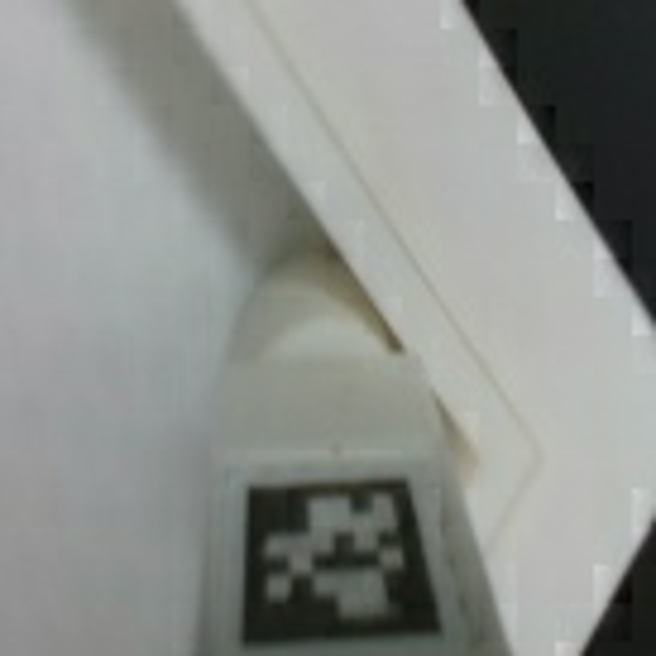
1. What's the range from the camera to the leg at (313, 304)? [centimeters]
12.9 centimeters
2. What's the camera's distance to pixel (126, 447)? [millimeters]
148 millimeters
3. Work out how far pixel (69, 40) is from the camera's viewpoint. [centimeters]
13.4 centimeters
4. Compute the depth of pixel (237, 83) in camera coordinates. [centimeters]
11.4 centimeters
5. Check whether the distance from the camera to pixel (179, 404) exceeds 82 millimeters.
yes
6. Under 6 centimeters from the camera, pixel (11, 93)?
no
